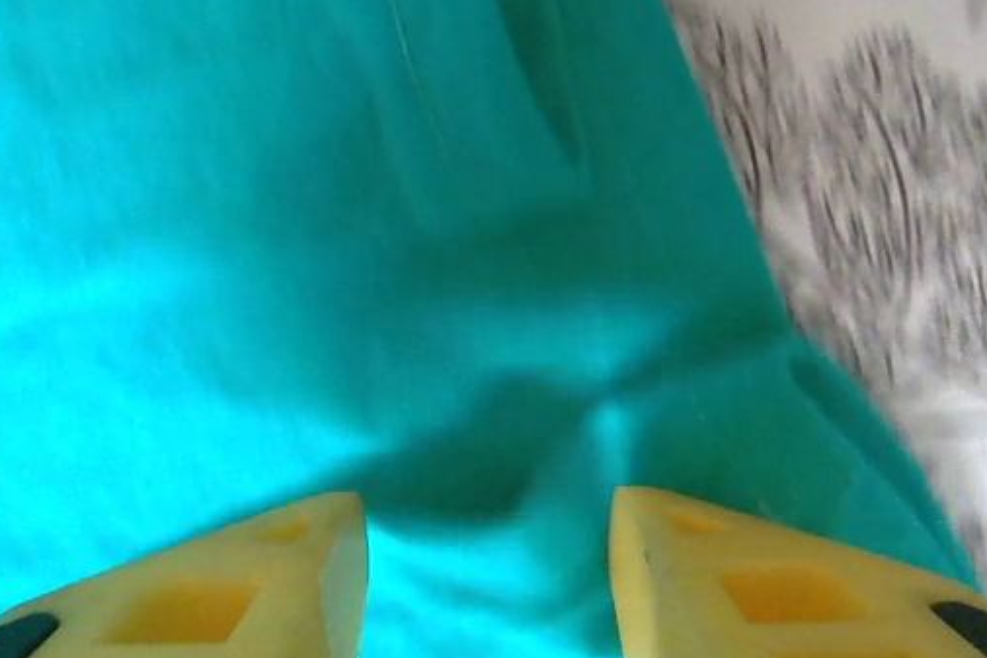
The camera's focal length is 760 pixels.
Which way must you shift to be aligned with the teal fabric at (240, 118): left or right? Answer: left
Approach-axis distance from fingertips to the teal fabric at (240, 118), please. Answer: roughly 0.023 meters
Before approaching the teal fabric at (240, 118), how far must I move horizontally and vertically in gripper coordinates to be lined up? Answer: 0.031 meters left and 0.045 meters up
